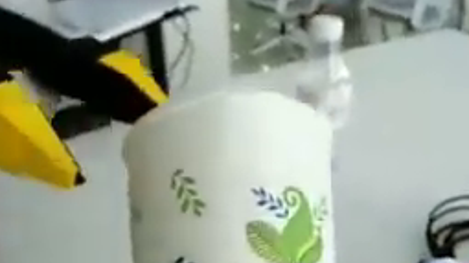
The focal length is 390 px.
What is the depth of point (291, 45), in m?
2.969
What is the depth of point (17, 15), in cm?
17.1
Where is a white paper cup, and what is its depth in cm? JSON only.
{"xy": [230, 168], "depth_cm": 9.0}
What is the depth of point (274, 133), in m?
0.094
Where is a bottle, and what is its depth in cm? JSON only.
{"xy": [324, 85], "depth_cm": 38.5}
